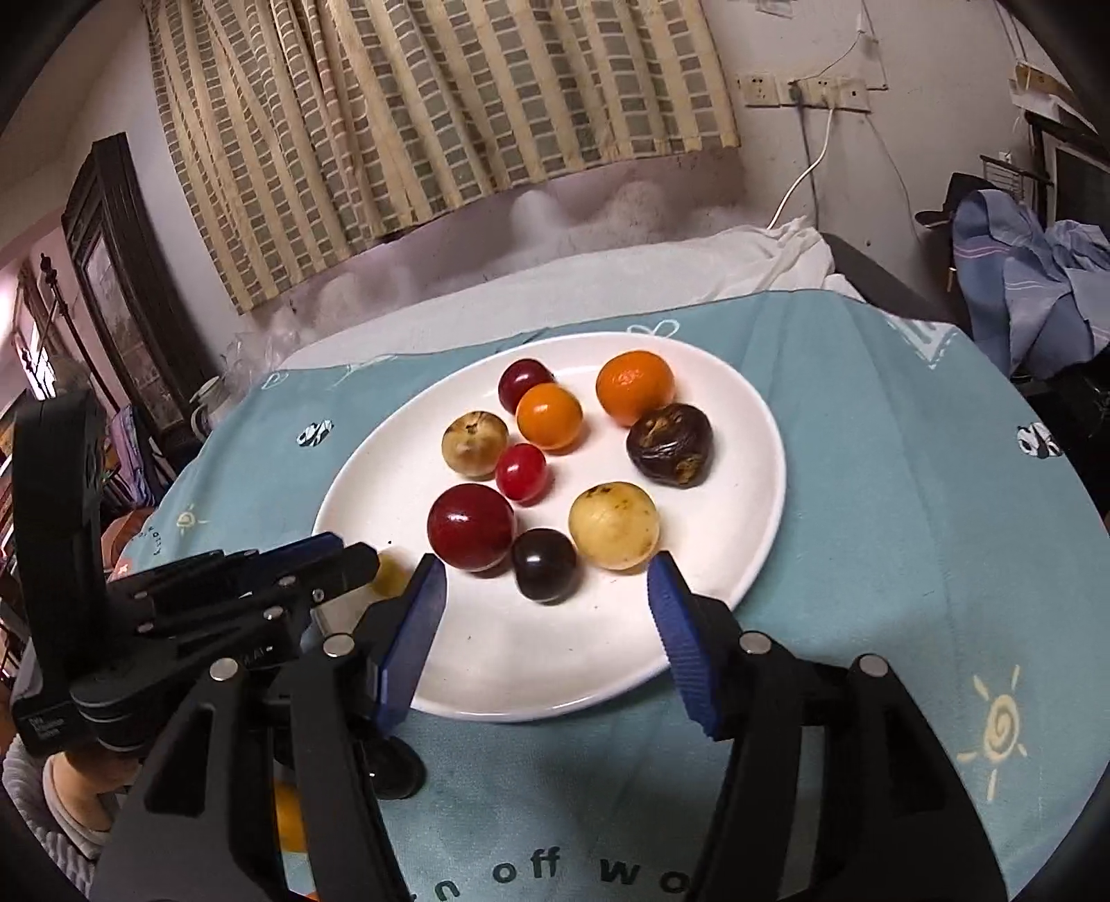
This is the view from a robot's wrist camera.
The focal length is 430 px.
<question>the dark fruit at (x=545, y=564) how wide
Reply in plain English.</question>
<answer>The real width of the dark fruit at (x=545, y=564) is roughly 1.1 in.</answer>
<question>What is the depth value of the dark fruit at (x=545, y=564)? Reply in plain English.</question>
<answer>The depth of the dark fruit at (x=545, y=564) is 6.8 in.</answer>
